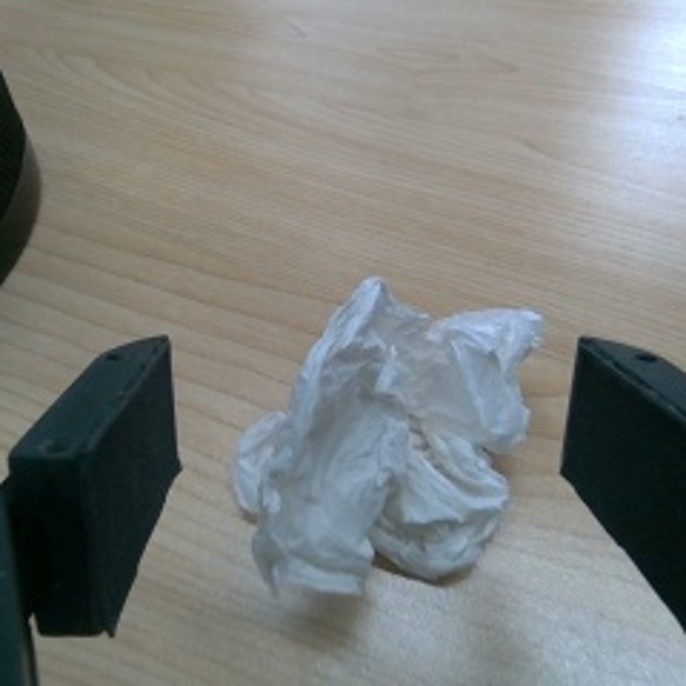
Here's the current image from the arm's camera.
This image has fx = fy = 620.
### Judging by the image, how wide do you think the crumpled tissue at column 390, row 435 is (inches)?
2 inches

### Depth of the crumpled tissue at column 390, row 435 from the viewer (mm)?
131 millimetres

